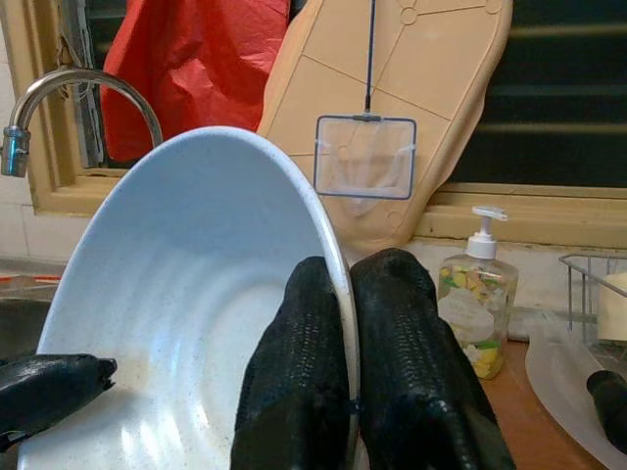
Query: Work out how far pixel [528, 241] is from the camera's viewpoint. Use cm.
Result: 52 centimeters
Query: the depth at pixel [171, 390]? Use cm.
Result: 18 centimeters
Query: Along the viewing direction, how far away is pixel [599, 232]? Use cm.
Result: 50 centimeters
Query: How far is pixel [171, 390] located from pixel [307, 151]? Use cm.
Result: 41 centimeters
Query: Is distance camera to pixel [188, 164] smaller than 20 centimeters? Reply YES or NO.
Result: YES
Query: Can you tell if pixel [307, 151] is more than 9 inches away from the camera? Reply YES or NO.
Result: YES
